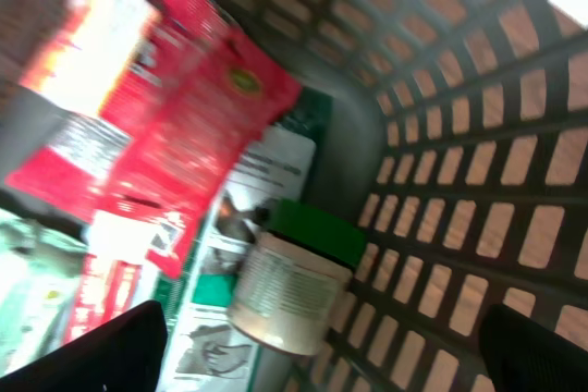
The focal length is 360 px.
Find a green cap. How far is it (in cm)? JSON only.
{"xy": [307, 224], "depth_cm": 21.7}
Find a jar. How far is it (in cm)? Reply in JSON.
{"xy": [304, 257], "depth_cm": 20.9}
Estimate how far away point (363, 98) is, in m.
0.28
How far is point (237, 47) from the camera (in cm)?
24.1
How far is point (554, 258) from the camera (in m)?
0.13
